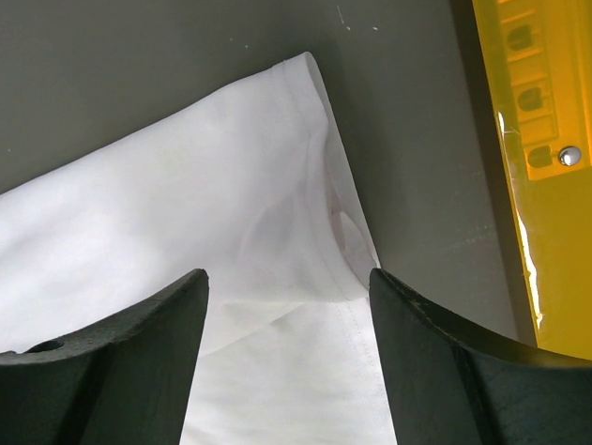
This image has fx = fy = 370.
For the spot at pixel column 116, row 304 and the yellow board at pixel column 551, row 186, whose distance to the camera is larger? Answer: spot at pixel column 116, row 304
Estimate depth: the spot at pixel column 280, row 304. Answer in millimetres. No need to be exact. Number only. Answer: 206
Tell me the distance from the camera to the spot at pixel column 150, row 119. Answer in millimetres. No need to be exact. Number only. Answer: 202
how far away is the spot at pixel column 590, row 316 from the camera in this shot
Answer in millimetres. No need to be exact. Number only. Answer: 163
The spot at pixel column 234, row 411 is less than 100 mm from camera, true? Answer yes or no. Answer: No
